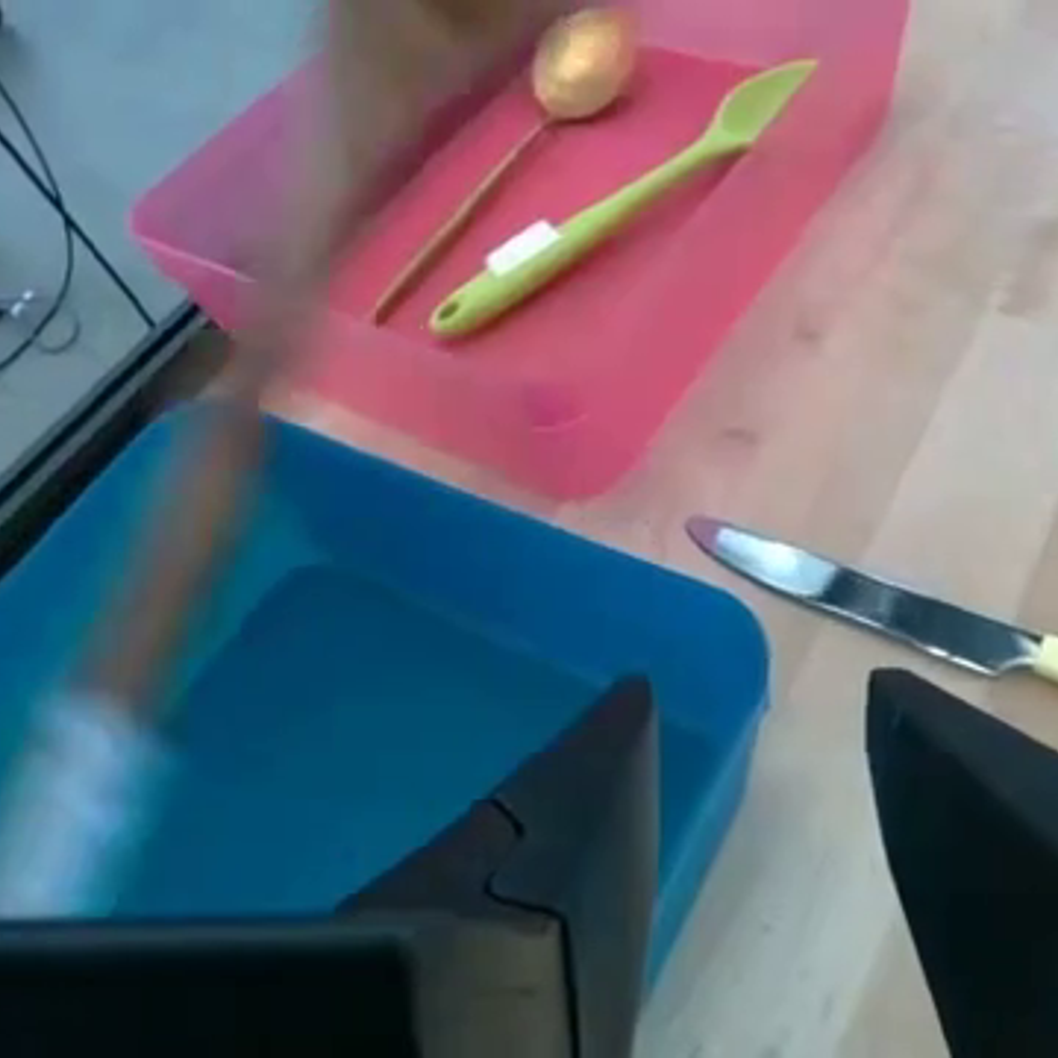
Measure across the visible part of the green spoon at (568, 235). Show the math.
Physical size ≈ 15.9 cm
Edges: (432, 329), (816, 67)
Size in pixels = √((816 − 432)² + (329 − 67)²) = 465 px
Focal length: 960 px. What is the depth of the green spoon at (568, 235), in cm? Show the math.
Depth = focal length × physical size / size in pixels = 960 × 15.9 / 465 = 32.8 cm
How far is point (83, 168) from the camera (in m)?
2.037
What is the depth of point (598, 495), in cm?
30.8
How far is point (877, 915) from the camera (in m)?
0.229
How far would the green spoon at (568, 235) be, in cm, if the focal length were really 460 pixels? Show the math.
Depth = focal length × physical size / size in pixels = 460 × 15.9 / 465 = 15.7 cm
